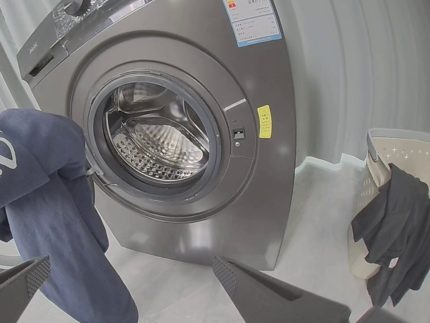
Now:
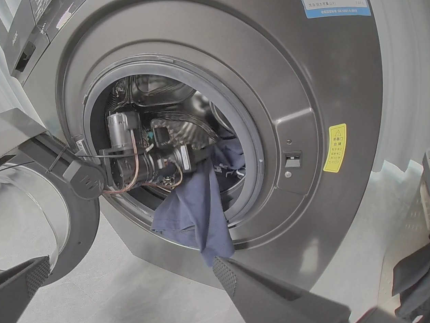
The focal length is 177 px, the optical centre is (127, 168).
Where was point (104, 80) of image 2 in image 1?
[110, 86]
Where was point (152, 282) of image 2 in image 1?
[141, 268]
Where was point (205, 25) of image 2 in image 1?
[180, 53]
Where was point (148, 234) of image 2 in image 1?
[137, 217]
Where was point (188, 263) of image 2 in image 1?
[173, 246]
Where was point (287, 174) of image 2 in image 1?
[237, 144]
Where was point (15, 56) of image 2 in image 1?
[31, 62]
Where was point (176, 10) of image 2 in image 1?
[163, 43]
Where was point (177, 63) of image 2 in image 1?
[162, 75]
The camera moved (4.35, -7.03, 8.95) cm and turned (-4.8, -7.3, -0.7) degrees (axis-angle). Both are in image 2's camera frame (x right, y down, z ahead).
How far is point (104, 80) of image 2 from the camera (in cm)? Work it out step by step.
Match in image 1: (110, 86)
Lens distortion: too large to triangulate
Estimated depth ≈ 23.9 cm
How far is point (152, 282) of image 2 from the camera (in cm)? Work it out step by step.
Match in image 1: (141, 268)
Lens distortion: too large to triangulate
Estimated depth ≈ 56.3 cm
